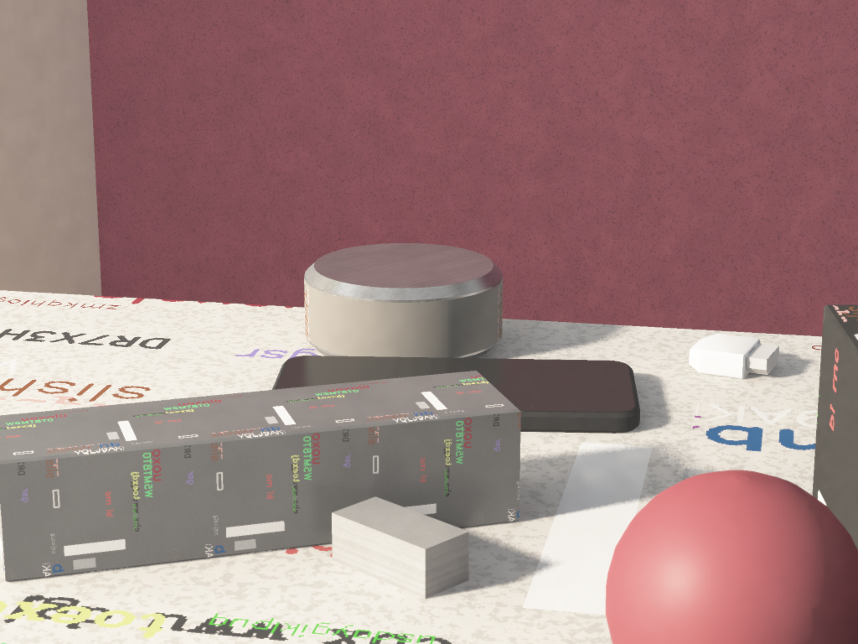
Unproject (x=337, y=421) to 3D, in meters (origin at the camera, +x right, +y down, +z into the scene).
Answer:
(-0.029, 0.031, 0.592)

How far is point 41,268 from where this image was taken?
3.729 meters

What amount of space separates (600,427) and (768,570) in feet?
0.824

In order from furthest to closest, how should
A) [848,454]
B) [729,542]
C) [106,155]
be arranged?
[106,155] > [848,454] > [729,542]

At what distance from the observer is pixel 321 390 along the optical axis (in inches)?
24.49

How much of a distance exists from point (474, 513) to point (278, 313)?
0.877 feet

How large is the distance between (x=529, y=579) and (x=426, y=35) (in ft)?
9.373

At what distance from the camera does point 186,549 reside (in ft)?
1.911

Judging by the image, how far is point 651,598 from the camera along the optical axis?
1.493 feet

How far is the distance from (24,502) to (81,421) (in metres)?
0.039

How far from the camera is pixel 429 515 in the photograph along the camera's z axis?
23.79 inches

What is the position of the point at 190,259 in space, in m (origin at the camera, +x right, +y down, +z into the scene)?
(-0.481, -0.126, 3.764)

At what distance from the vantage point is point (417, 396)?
0.616 m

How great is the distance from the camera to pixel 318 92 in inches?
138.25

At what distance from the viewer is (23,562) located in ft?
1.863

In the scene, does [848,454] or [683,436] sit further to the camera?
[683,436]

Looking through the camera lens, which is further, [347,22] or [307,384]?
[347,22]
